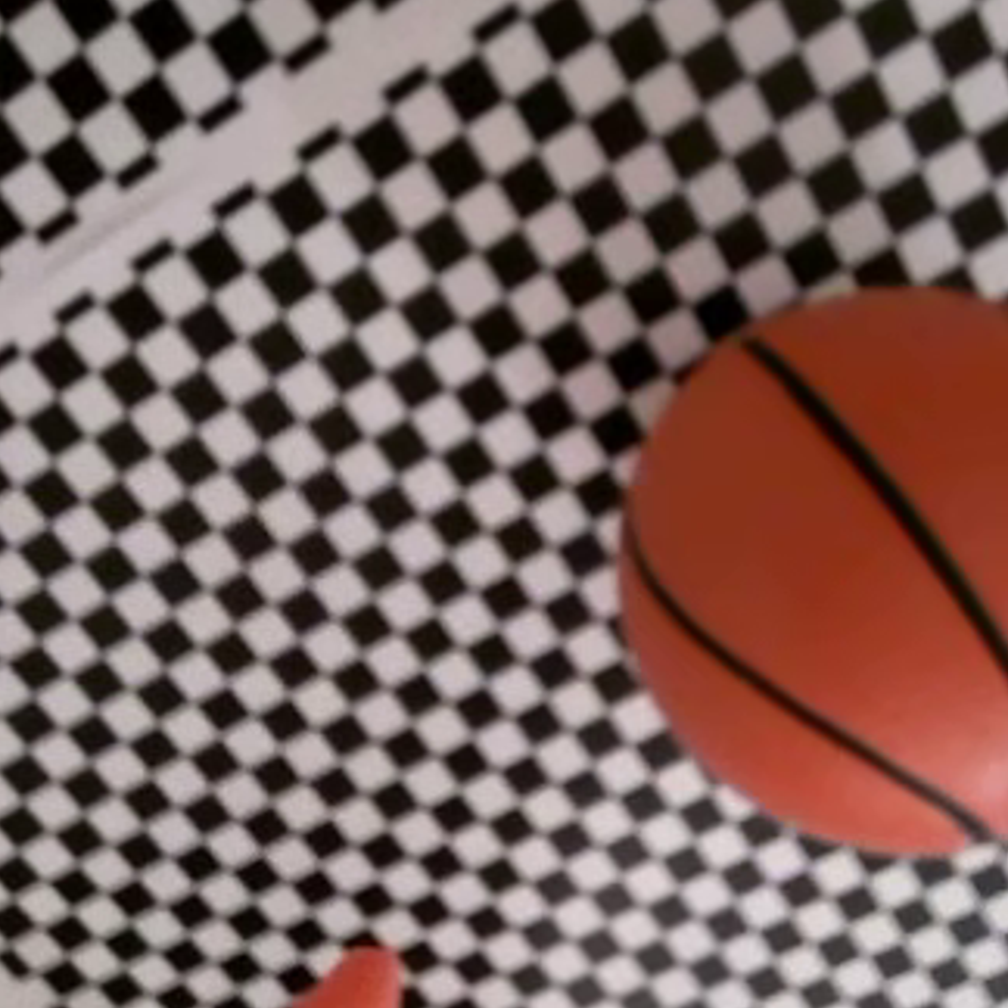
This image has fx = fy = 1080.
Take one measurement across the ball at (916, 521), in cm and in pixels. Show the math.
Actual size ≈ 5.8 cm
Opposite edges: (916, 287), (916, 854)
Size in the image = 854 - 287 = 567 px
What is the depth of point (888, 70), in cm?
12.5
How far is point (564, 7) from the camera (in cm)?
12.2
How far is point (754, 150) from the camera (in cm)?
12.9
